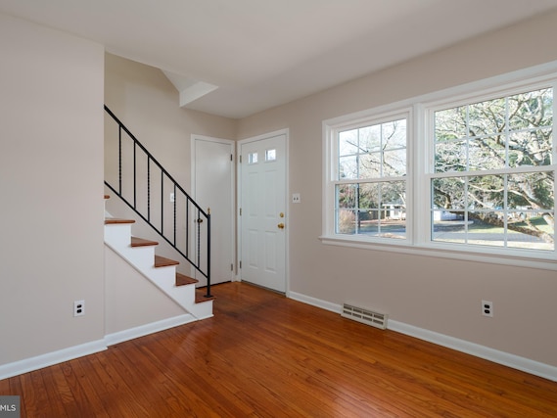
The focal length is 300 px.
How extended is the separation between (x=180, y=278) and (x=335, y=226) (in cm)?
182

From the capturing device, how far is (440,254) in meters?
2.70

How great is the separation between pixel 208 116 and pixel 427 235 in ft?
10.6

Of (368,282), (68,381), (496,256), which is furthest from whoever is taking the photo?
(368,282)

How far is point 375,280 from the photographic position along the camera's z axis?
3.13 metres

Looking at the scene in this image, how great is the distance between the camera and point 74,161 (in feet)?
7.70

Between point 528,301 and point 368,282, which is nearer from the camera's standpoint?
point 528,301

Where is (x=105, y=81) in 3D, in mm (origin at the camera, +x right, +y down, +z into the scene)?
(-1942, -1424, 3320)

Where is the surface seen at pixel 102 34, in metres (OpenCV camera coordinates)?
(-1.39, -1.38, 2.34)

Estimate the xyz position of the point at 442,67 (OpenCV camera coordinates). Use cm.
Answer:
(140, -121, 267)

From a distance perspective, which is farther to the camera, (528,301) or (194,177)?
(194,177)

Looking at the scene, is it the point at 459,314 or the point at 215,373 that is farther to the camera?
the point at 459,314

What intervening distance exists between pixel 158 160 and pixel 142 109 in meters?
0.64

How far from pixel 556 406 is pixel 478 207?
1377 mm

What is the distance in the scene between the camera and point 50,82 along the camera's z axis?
2236 mm

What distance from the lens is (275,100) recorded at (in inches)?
152

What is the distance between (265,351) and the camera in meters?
2.51

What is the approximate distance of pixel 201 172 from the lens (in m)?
4.29

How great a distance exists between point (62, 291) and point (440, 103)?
3.51 metres

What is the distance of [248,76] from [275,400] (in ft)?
9.41

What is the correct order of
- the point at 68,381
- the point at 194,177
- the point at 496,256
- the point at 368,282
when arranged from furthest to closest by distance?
the point at 194,177 → the point at 368,282 → the point at 496,256 → the point at 68,381

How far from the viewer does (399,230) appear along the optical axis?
9.96 ft

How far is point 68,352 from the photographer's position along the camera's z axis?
231 cm
